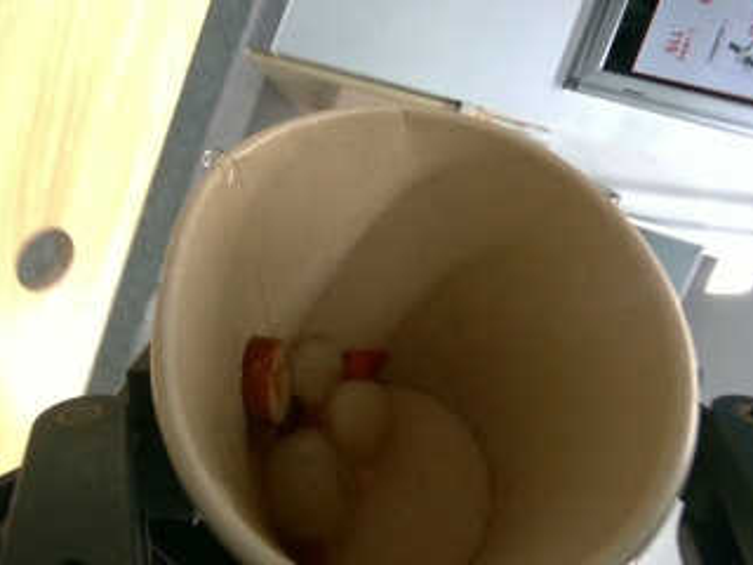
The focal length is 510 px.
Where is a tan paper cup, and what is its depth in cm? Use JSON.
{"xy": [389, 229], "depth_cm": 12.2}
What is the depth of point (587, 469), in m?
0.084
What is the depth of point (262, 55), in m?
1.558
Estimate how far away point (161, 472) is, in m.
0.073
